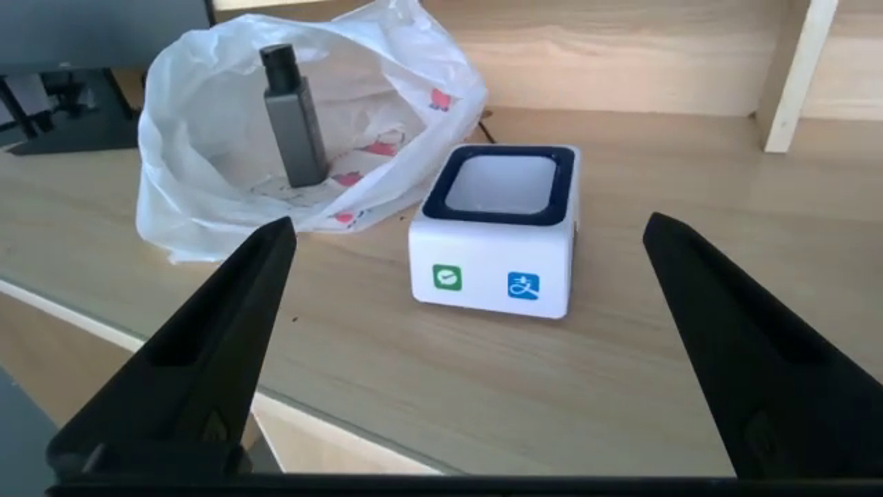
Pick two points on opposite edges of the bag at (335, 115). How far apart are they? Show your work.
True size ≈ 32.0 cm
Edges: (141, 156), (483, 84)
Apparent size = sqrt((483 - 141)^2 + (156 - 84)^2) = 349 px
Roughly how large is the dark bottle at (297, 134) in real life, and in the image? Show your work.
True size ≈ 13.8 cm
Edges: (273, 46), (311, 184)
Apparent size = sqrt((311 - 273)^2 + (184 - 46)^2) = 143 px
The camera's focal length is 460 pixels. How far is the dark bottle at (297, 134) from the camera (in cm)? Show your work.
Depth = focal length * true size / apparent size = 460 * 13.8 / 143 = 44.4 cm
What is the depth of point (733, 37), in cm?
47.6
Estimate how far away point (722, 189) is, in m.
0.385
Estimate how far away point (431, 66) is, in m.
0.438
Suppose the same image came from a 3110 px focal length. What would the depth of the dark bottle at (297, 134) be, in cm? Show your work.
Depth = focal length * true size / apparent size = 3110 * 13.8 / 143 = 300.1 cm
